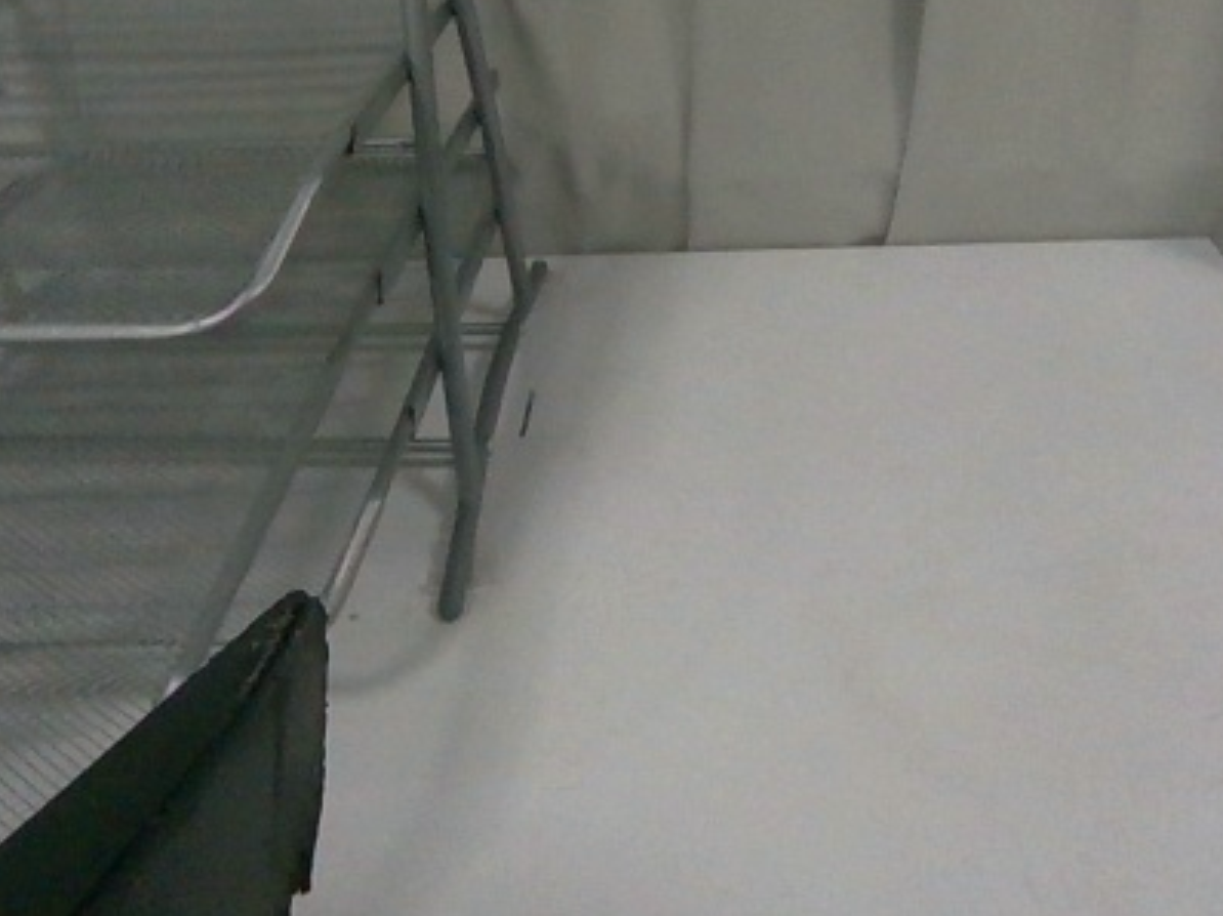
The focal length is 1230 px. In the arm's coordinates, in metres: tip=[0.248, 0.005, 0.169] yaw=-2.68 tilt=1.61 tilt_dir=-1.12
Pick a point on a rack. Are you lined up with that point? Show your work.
Rack: at (437, 185)
Where the gripper would land if lowered vertically: below the image
Gap right in the image: about -0.095 m
Gap up in the image: about 0.328 m
Image right, in the arm's axes = (cos(yaw), sin(yaw)) = (cos(-2.68), sin(-2.68)) = (-0.895, -0.445)
Image up, in the arm's axes = (-sin(yaw), cos(yaw)) = (0.445, -0.895)
Move = gap right * image right + gap up * image up = -0.095 * (-0.895, -0.445) + 0.328 * (0.445, -0.895) = (0.231, -0.251) m
New position = tip + move = (0.248, 0.005) + (0.231, -0.251) = (0.479, -0.246) m
Length of the move = sqrt(0.231^2 + (-0.251)^2) = 0.341 m
Lined up (within 0.02 m)? 0.341 >= 0.02, so no
